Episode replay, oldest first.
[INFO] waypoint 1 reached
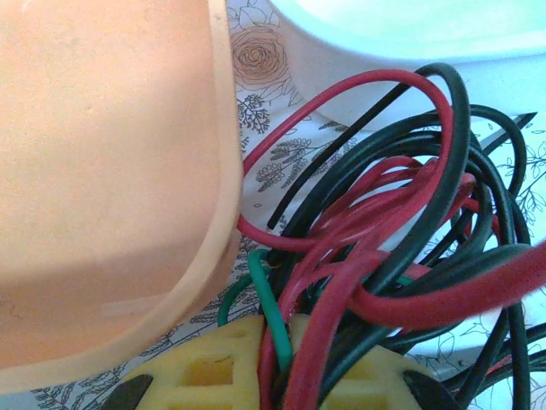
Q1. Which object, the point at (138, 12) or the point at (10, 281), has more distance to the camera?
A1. point at (138, 12)

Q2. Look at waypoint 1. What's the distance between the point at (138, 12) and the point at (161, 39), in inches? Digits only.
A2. 1.0

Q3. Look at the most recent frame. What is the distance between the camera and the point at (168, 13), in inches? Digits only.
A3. 7.4

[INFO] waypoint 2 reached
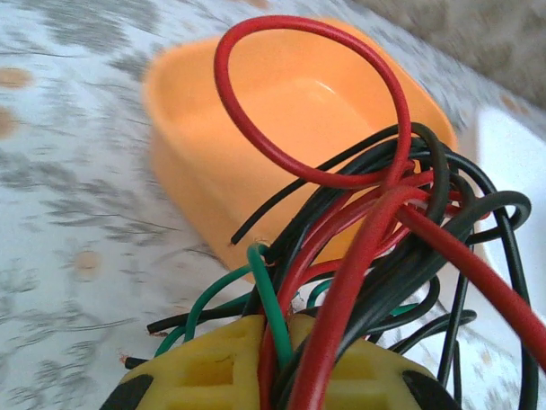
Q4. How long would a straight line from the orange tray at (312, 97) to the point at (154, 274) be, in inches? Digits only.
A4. 9.1

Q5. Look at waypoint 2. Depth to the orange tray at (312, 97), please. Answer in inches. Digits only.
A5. 13.6

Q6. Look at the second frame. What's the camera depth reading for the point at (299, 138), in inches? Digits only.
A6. 12.1

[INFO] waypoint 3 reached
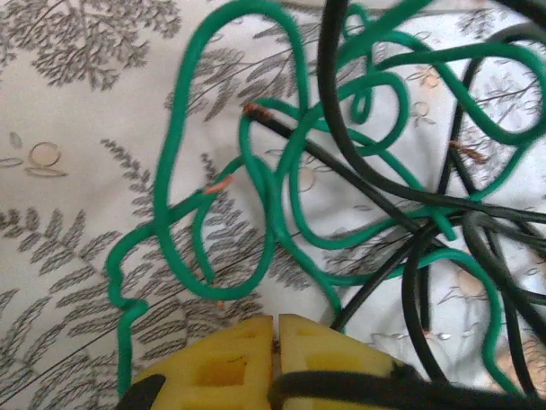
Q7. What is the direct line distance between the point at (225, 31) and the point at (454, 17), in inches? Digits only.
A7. 3.5

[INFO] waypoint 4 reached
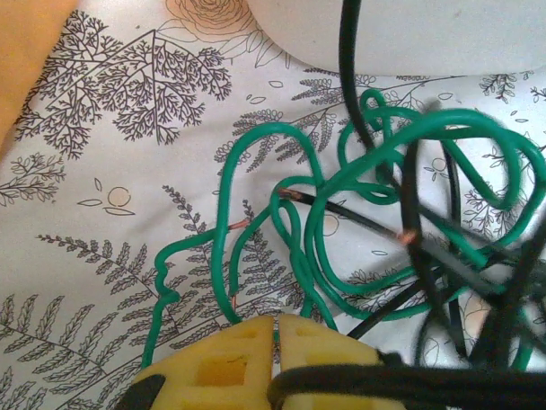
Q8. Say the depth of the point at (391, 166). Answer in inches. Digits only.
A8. 5.0

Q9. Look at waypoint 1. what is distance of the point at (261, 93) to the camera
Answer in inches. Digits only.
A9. 6.9

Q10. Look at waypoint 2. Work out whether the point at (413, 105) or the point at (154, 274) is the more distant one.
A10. point at (413, 105)

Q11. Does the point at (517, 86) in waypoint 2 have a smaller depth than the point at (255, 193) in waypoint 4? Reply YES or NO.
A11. NO

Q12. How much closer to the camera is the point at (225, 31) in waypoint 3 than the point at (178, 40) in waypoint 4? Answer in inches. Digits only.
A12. 0.9

